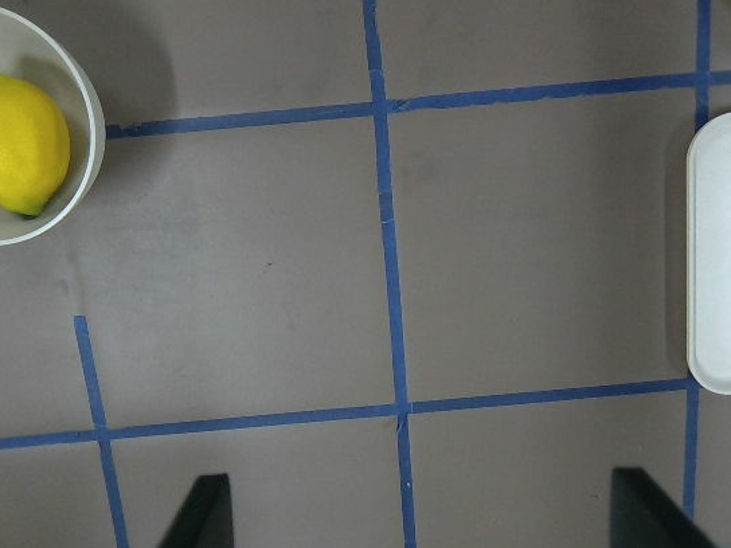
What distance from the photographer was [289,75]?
17.75 inches

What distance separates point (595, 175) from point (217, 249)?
0.293 m

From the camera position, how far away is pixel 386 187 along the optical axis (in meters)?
0.470

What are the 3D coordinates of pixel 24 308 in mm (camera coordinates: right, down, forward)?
(-266, 27, 491)

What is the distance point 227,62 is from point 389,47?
11.7cm

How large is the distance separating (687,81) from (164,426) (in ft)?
1.591

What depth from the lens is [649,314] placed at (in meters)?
0.495

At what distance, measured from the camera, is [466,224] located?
0.477m

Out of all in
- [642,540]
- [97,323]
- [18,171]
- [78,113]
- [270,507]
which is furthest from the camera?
[270,507]

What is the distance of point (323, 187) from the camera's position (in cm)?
47.0

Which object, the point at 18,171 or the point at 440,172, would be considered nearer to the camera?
the point at 18,171

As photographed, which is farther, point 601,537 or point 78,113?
point 601,537

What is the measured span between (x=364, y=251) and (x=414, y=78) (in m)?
0.134

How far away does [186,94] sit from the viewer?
454mm

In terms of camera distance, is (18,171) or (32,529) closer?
(18,171)

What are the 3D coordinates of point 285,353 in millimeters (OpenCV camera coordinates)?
(-64, 64, 501)

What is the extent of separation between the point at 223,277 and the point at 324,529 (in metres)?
0.234

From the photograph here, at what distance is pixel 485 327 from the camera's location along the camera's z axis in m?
0.496

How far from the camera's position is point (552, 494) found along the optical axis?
53.2 cm

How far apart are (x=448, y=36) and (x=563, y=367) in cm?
27.2

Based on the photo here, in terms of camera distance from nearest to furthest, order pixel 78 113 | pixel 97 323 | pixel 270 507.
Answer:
pixel 78 113 < pixel 97 323 < pixel 270 507

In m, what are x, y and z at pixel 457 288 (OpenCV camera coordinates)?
(0.072, 0.011, 0.489)

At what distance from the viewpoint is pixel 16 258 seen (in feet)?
1.581
